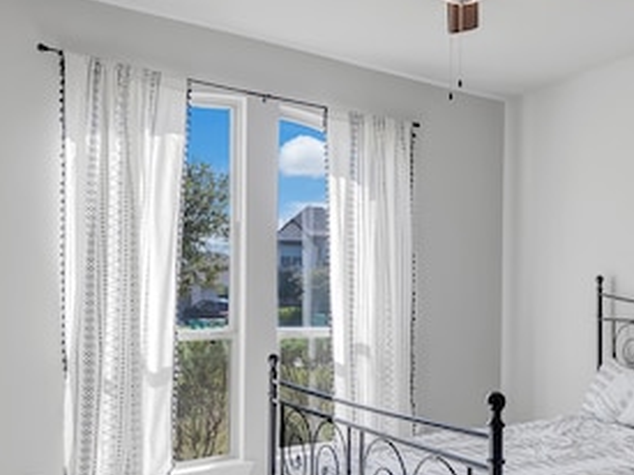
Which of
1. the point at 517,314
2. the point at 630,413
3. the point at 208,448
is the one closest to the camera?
the point at 630,413

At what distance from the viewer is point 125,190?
153 inches

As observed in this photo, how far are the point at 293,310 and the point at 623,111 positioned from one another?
2.40 meters

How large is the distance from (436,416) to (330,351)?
2.97 feet

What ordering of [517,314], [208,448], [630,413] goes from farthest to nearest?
[517,314]
[208,448]
[630,413]

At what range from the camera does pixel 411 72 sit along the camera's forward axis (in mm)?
4752

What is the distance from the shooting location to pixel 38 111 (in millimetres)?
3830

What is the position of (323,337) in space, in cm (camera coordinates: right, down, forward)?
(7, 64, 454)

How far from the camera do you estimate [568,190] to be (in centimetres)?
462

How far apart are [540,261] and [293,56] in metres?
2.13

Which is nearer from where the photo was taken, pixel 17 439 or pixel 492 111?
pixel 17 439

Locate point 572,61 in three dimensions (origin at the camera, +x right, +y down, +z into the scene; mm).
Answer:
(1614, -1116, 4314)

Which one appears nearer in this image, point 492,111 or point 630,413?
point 630,413

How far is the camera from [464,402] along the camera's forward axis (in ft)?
15.9

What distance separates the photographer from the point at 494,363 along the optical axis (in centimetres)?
501

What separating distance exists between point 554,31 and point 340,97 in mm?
1402

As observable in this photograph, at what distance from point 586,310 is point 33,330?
124 inches

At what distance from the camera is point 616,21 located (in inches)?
144

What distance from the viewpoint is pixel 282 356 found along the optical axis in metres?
4.42

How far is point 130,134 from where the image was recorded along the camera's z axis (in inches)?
154

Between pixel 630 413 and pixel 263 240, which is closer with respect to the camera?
pixel 630 413

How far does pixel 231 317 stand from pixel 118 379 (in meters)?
0.74

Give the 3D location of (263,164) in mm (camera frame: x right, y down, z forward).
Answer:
(-274, -414, 4334)
